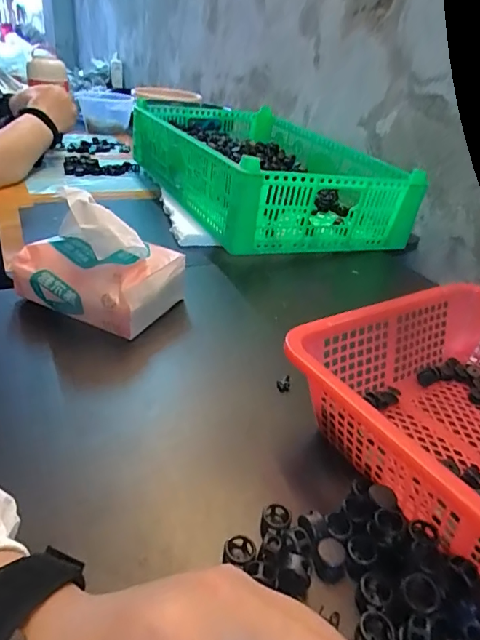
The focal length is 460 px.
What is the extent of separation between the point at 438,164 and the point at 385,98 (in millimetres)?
162

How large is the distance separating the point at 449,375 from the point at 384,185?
0.993ft

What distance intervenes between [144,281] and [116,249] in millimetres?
36

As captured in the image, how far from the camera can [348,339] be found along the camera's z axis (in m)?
0.34

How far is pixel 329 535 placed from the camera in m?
0.26

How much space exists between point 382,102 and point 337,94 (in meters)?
0.14

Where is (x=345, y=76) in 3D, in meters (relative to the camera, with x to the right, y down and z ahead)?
(0.195, -0.449, 0.844)

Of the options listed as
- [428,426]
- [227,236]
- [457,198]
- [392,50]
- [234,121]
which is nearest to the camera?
[428,426]

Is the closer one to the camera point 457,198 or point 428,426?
point 428,426

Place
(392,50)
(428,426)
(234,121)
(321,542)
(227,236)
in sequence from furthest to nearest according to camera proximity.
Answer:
(234,121)
(392,50)
(227,236)
(428,426)
(321,542)

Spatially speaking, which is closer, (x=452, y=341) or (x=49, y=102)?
(x=452, y=341)

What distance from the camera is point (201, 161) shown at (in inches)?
24.85

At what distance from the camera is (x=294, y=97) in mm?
968

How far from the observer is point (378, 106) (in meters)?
0.77

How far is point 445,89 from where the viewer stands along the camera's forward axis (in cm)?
66.0

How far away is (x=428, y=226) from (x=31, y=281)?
586mm

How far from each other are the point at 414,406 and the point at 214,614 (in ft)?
0.91

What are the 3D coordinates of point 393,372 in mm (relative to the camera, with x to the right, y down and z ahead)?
(127, 43, 379)

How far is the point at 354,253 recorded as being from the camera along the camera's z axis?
0.64 m

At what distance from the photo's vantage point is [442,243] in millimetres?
699

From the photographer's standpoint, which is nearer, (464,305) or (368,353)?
(368,353)

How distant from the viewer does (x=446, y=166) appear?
2.205 ft

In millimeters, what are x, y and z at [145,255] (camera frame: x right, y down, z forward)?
(-88, -60, 426)
